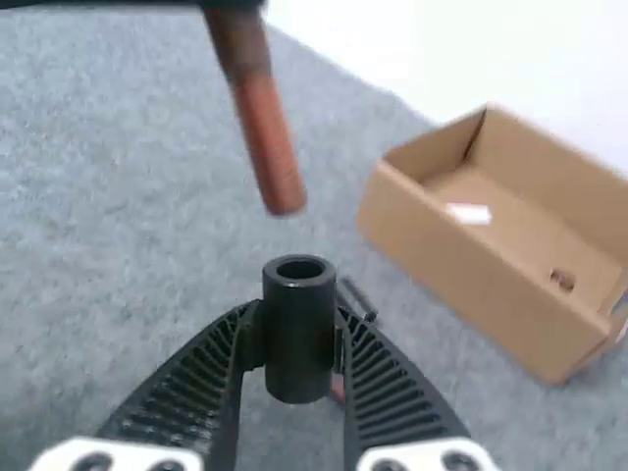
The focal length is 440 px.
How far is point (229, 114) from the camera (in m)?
0.458
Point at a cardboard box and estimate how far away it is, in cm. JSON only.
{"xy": [500, 218], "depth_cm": 42.1}
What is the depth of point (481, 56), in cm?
47.5
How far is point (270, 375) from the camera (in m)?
0.125
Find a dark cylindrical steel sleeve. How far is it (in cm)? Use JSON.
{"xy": [299, 282], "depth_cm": 11.2}
